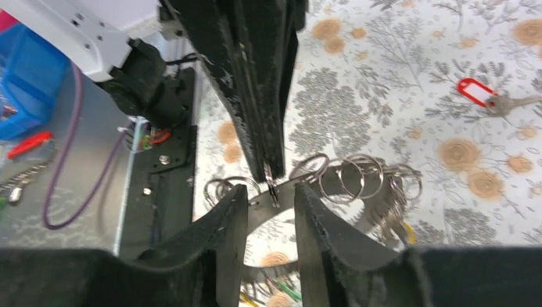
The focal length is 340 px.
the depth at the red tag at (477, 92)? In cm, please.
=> 38.5 centimetres.
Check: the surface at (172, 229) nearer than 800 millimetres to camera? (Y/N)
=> Y.
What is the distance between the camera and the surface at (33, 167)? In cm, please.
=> 65.6 centimetres.
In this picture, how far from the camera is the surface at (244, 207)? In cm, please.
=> 12.5 centimetres.
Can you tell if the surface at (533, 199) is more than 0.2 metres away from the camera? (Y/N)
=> Y.
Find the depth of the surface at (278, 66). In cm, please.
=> 13.4 centimetres.
